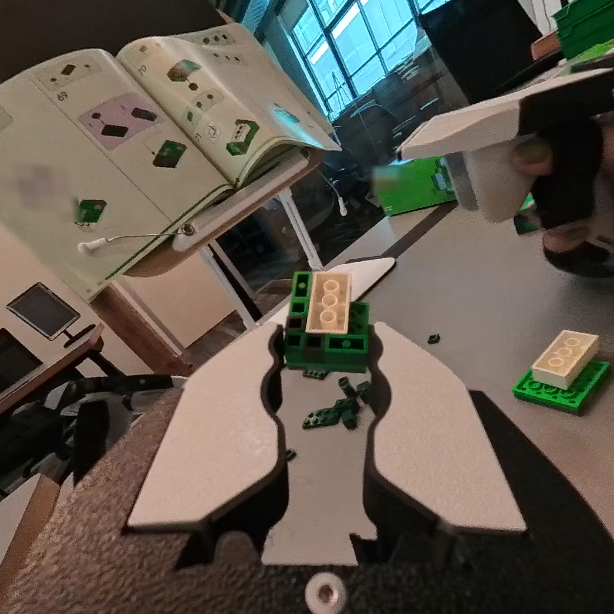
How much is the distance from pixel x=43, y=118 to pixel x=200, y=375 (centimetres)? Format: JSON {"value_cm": 37}
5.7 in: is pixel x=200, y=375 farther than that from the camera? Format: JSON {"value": false}
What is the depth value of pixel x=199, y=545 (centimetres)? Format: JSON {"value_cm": 6}
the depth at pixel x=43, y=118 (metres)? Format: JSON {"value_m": 0.34}
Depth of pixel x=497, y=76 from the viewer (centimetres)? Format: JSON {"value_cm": 132}
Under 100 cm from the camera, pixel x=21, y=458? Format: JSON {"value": false}
